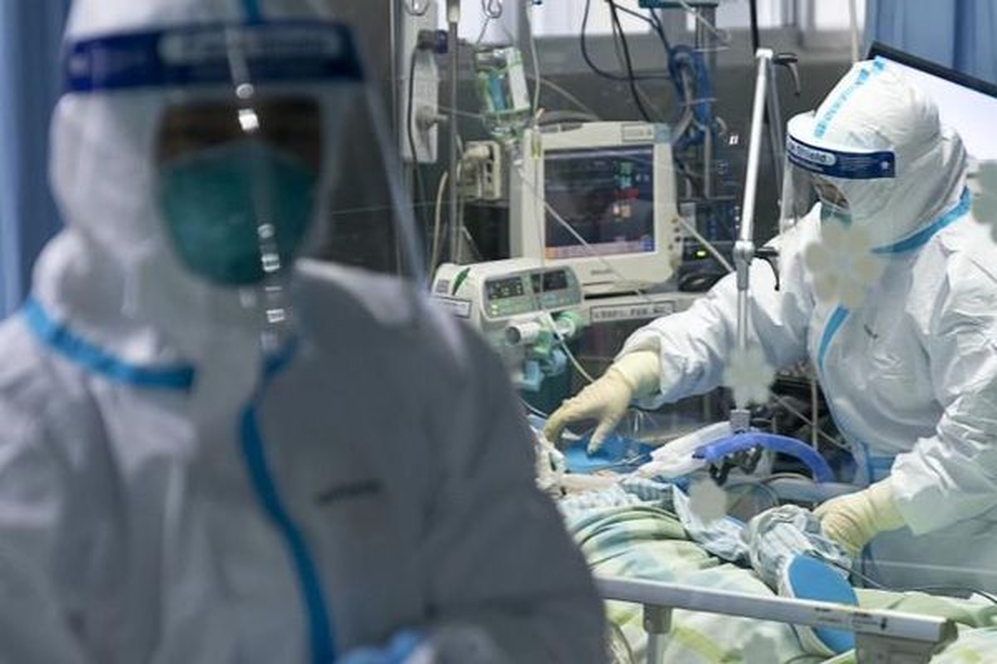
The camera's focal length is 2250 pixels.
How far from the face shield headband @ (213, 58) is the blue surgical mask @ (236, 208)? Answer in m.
0.14 metres
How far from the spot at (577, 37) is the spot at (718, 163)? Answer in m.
0.35 metres
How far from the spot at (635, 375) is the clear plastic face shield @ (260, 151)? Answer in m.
1.89 metres
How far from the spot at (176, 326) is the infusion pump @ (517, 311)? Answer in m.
1.84 metres
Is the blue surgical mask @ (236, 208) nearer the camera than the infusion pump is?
yep
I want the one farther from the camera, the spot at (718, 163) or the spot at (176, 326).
the spot at (718, 163)
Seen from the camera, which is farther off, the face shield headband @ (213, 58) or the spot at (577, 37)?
the spot at (577, 37)
